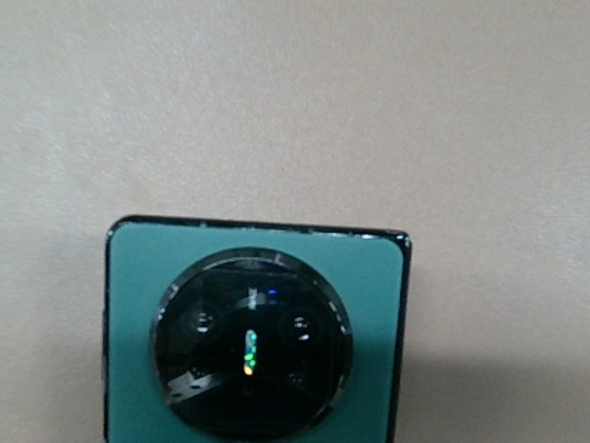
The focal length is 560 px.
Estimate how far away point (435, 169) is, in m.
0.167
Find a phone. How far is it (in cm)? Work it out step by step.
Position in the image: (253, 333)
Edge pixels: (105, 420), (392, 426)
Size in pixels = sqrt((392 - 105)^2 + (426 - 420)^2) = 287 px
Physical size: about 6.8 cm
Distance from the camera = focal length * physical size / size in pixels = 560 * 6.8 / 287 = 13.3 cm
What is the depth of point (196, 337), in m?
0.125
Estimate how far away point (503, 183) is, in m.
0.169
